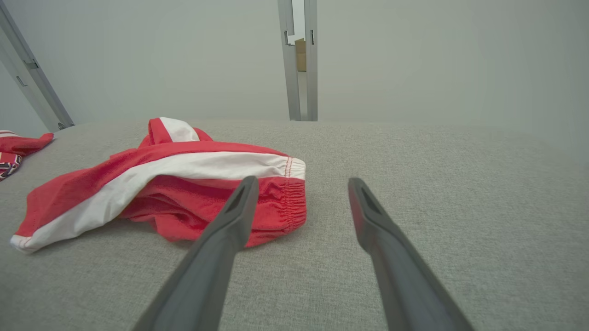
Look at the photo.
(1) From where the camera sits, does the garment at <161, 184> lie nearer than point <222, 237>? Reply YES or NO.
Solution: NO
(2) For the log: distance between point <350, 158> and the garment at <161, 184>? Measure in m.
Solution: 0.221 meters
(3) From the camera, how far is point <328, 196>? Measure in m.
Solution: 0.247 meters
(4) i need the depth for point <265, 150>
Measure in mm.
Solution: 210 millimeters
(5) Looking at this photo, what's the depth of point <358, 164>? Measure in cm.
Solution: 29.3 centimeters
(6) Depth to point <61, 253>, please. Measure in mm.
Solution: 213 millimeters
